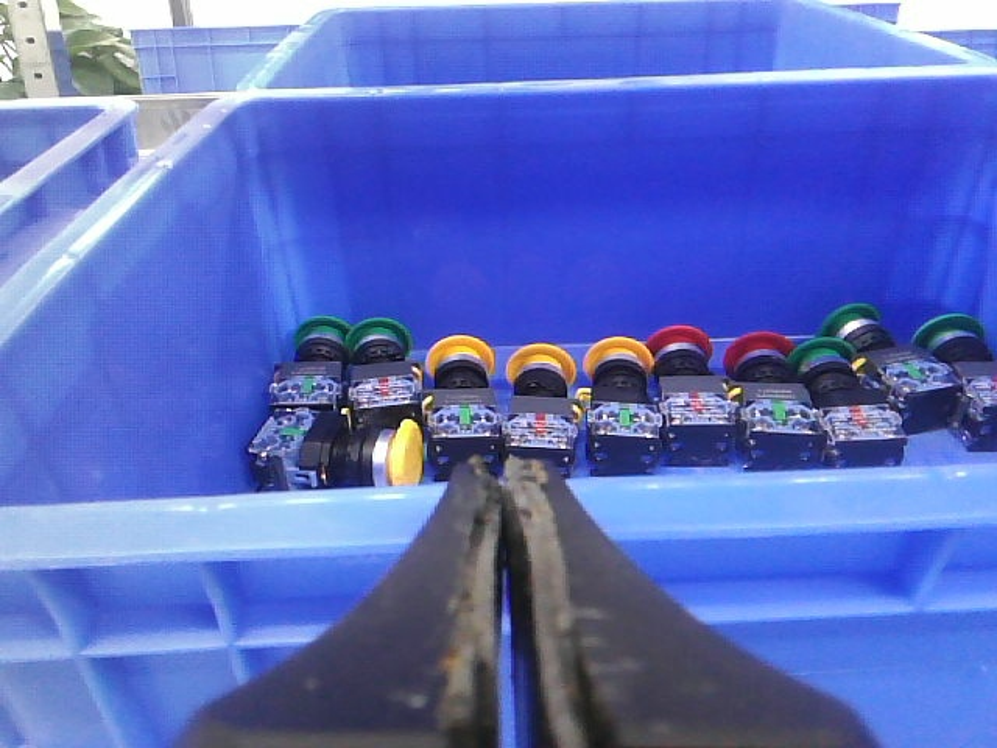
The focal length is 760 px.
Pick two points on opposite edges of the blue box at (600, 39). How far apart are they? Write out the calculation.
Actual size ≈ 42.9 cm
Endpoints: (273, 50), (898, 30)
Apparent size = √((898 - 273)² + (50 - 30)²) = 625 px
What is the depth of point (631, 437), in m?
0.367
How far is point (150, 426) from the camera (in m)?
0.273
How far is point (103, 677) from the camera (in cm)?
15.6
